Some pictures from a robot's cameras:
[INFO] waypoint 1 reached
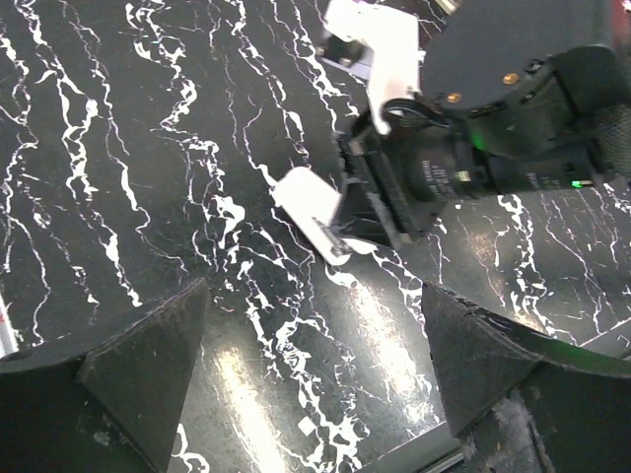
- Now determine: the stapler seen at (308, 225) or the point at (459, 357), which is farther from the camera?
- the stapler seen at (308, 225)
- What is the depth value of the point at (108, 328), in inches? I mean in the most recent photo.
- about 3.7 inches
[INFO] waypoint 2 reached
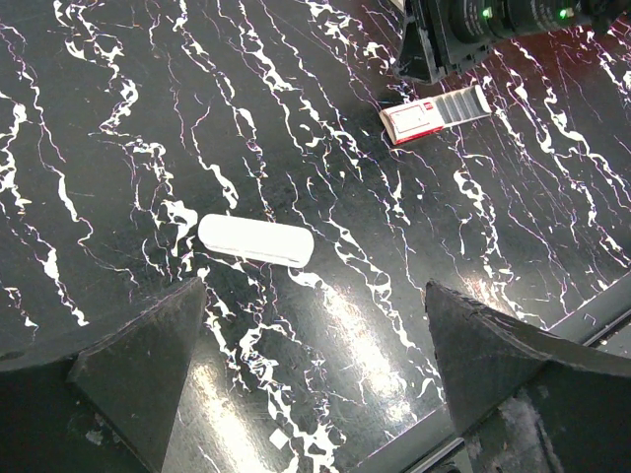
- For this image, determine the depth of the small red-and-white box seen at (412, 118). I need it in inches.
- about 17.2 inches
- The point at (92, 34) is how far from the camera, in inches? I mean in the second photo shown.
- about 16.4 inches
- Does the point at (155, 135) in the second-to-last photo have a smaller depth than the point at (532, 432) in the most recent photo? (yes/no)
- no
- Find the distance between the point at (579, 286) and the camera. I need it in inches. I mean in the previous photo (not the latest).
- about 17.1 inches
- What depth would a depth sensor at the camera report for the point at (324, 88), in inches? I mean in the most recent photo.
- about 17.5 inches
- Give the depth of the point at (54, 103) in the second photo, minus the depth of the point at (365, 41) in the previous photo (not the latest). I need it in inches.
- 6.9 inches
